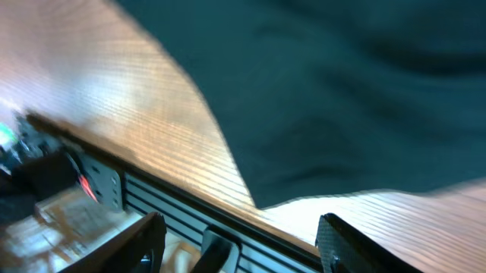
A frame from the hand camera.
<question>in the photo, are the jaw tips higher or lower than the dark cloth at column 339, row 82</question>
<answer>lower</answer>
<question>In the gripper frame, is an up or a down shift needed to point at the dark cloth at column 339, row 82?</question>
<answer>up</answer>
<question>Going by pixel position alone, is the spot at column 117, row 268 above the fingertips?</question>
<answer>no</answer>
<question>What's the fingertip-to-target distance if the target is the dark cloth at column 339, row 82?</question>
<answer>approx. 13.9cm</answer>
